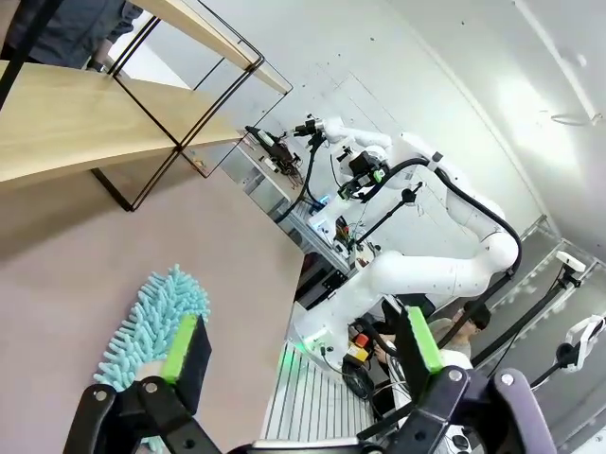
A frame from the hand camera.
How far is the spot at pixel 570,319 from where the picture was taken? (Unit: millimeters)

Approximately 2361 millimeters.

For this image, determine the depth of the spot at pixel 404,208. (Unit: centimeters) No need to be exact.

About 374 centimeters from the camera.

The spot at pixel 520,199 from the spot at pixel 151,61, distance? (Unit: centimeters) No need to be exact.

My estimate is 402 centimeters.

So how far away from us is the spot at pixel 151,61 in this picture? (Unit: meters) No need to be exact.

The camera is 1.39 meters from the spot at pixel 151,61.

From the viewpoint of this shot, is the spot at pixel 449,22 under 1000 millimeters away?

No.

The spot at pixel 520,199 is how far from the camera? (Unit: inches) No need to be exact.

Estimated at 141 inches.

